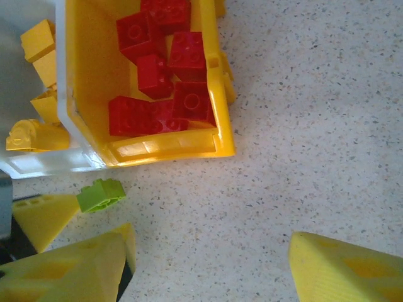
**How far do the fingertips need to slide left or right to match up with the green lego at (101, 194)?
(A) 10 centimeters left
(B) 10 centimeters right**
(A) 10 centimeters left

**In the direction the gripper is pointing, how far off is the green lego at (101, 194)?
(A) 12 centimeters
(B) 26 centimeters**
(A) 12 centimeters

